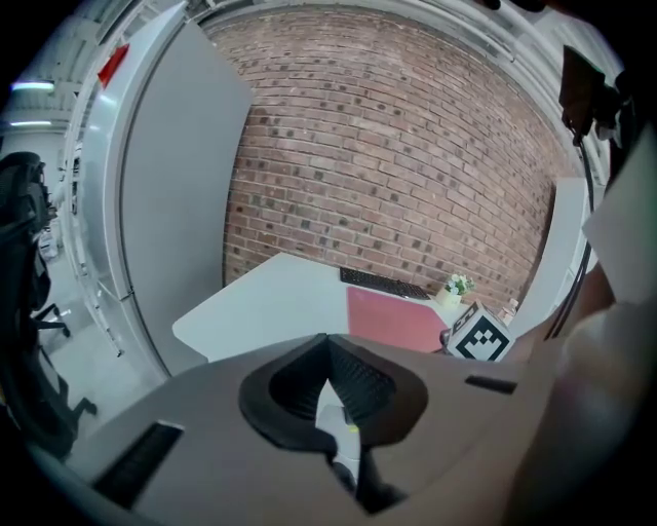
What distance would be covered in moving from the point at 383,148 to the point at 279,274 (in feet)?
2.30

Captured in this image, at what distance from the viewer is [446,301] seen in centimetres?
62.0

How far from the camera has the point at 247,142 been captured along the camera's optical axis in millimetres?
611

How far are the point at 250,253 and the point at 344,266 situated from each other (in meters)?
0.51

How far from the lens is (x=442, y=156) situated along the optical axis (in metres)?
0.55

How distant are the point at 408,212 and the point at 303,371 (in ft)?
2.51

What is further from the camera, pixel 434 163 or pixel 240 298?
pixel 434 163

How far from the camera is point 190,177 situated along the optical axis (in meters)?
0.40

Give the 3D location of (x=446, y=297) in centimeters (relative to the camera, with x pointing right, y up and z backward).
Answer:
(58.8, -17.7, -62.2)

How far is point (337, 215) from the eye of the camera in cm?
69.4

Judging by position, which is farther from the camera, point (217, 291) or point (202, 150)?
point (217, 291)

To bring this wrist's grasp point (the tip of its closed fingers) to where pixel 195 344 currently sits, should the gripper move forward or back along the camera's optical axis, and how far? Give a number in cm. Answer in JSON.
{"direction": "forward", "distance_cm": 9.6}

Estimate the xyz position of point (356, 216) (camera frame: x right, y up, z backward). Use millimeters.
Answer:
(149, 207, -687)

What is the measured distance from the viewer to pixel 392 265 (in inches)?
29.19

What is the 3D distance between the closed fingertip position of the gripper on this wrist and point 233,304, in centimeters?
32.7

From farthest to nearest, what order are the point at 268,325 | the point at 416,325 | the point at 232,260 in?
the point at 232,260, the point at 416,325, the point at 268,325

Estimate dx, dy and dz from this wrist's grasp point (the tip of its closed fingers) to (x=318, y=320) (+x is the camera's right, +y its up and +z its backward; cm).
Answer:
(-2.2, -9.7, -26.6)

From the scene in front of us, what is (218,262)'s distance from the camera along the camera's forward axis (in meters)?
0.72

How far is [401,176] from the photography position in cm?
60.7

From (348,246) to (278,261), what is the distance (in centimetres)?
33.3

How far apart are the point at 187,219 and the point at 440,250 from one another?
114.1cm

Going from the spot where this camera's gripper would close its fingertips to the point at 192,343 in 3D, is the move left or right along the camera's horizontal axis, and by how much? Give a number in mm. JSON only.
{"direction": "left", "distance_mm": 243}

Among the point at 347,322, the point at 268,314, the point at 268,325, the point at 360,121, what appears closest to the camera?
the point at 268,325

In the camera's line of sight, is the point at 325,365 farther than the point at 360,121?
No

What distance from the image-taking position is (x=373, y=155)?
1.943 feet

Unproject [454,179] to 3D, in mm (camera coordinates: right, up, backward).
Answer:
(638, 402, -572)

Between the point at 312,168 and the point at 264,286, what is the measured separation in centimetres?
54.4
